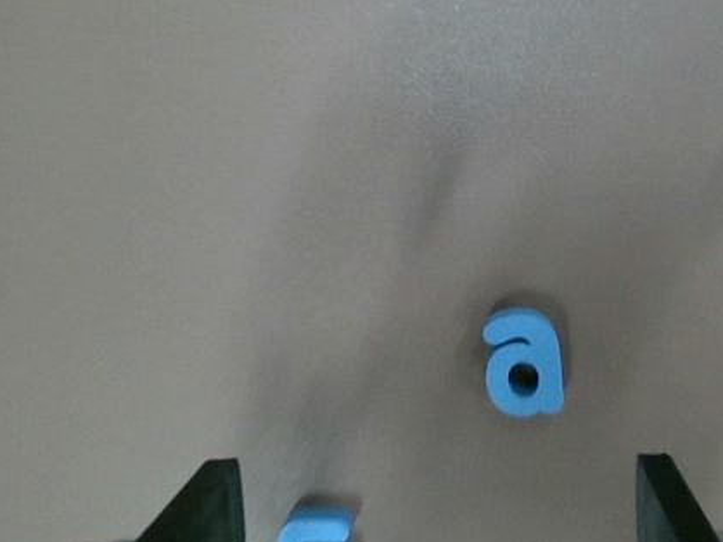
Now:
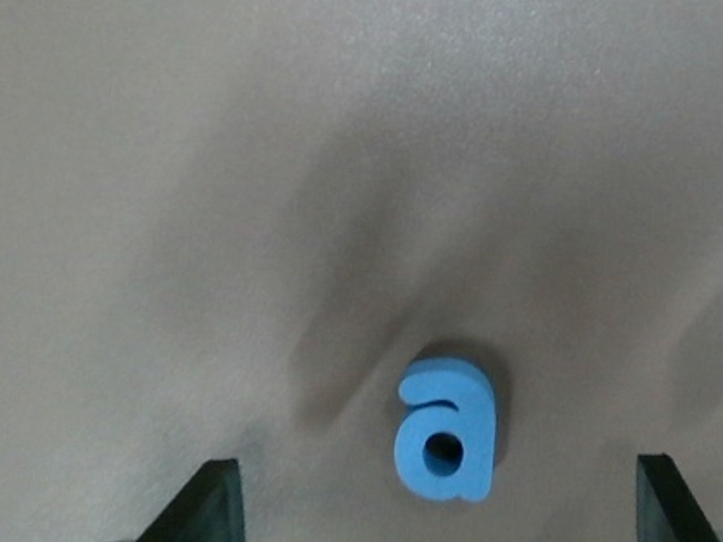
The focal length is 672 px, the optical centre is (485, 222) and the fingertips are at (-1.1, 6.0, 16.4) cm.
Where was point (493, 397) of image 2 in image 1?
[556, 332]
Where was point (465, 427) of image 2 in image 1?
[538, 357]
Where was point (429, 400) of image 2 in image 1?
[508, 339]
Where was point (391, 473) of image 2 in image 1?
[485, 398]
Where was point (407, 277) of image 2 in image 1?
[478, 247]
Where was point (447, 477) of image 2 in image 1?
[528, 397]
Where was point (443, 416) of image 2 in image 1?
[520, 350]
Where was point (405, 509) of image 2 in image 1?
[499, 427]
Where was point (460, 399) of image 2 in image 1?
[531, 335]
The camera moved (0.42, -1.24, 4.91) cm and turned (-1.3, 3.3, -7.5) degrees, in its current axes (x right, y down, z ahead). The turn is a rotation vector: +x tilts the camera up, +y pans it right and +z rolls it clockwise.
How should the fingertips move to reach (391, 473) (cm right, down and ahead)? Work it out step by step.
Same point in image 1: (485, 398)
Lens distortion: small
Corrected for the turn = (485, 398) rotated by (1.3, -3.3, 7.5) degrees = (425, 378)
Parallax in y = 378 − 473 = -95 px
Pixels from centre = 378 − 222 = 156 px
Depth = (focal length × move down − pixels from centre × move ahead) ÷ parallax = (672 × (-1.24) − 156 × 4.91) ÷ (-95) = (-833.28 − 765.96) ÷ (-95) = -1599.24 ÷ (-95) = 16.8 cm
Right of the camera = (x − centre x) × depth ÷ focal length = (391 − 485) × 16.8 ÷ 672 = -2.4 cm
Down from the camera = (y − centre y) × depth ÷ focal length = (473 − 222) × 16.8 ÷ 672 = 6.3 cm
Offset = (right, down, depth) − fingertips = (-2.4, 6.3, 16.8) − (-1.1, 6.0, 16.4) = (-1.3, 0.3, 0.4) cm
If I closed now, would that point be between the fingertips? yes
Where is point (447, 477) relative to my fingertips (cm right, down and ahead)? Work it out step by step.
Same point in image 1: (528, 397)
Lens distortion: small
Corrected for the turn = (528, 397) rotated by (1.3, -3.3, 7.5) degrees = (467, 382)
Parallax in y = 382 − 477 = -95 px
Pixels from centre = 382 − 222 = 160 px
Depth = (focal length × move down − pixels from centre × move ahead) ÷ parallax = (672 × (-1.24) − 160 × 4.91) ÷ (-95) = (-833.28 − 785.6) ÷ (-95) = -1618.88 ÷ (-95) = 17.0 cm
Right of the camera = (x − centre x) × depth ÷ focal length = (447 − 485) × 17.0 ÷ 672 = -1.0 cm
Down from the camera = (y − centre y) × depth ÷ focal length = (477 − 222) × 17.0 ÷ 672 = 6.5 cm
Offset = (right, down, depth) − fingertips = (-1.0, 6.5, 17.0) − (-1.1, 6.0, 16.4) = (0.1, 0.5, 0.6) cm
If I closed now, would that point be between the fingertips? maybe
